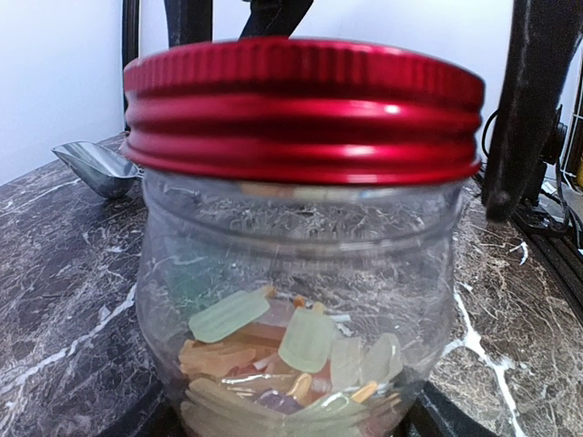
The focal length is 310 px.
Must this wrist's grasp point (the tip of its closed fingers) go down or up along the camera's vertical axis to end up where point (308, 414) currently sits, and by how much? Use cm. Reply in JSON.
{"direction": "up", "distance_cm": 2.2}

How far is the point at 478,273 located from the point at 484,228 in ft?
0.32

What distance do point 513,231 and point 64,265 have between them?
1.443 ft

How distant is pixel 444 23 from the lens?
0.45 meters

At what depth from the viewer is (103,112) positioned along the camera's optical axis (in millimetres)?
584

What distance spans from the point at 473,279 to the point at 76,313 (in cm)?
28.4

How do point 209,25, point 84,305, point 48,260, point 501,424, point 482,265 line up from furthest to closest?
point 482,265, point 48,260, point 84,305, point 501,424, point 209,25

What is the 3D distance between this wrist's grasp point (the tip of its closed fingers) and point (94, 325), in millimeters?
132

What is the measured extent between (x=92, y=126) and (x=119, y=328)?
22.68 inches

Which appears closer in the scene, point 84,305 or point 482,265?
point 84,305

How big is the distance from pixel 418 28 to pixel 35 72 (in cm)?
69.5

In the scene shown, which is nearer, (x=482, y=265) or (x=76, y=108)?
(x=482, y=265)

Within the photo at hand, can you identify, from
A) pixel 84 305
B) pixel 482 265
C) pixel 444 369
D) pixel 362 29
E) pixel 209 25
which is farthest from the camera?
pixel 362 29

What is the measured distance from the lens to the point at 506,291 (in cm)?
19.8

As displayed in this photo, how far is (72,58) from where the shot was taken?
1.496ft

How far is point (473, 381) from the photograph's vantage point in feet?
0.43

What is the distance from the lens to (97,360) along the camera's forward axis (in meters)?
0.14

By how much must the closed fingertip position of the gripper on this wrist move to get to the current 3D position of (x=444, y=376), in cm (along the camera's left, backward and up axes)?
(-8.3, -4.5, -2.9)

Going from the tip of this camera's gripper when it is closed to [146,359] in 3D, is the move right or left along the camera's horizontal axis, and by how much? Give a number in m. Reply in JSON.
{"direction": "left", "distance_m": 0.074}

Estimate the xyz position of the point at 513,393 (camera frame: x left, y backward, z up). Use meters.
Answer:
(-0.125, -0.119, -0.094)

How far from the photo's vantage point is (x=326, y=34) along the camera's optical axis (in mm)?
516

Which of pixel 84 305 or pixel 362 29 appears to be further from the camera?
pixel 362 29

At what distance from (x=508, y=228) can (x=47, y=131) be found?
2.390 feet

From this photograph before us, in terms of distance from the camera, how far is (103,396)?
0.382ft

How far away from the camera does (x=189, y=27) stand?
7.6cm

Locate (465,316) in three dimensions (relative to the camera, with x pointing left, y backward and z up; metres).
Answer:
(-0.120, -0.177, -0.064)

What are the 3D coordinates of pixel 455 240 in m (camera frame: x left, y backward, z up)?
(-0.163, -0.265, -0.020)
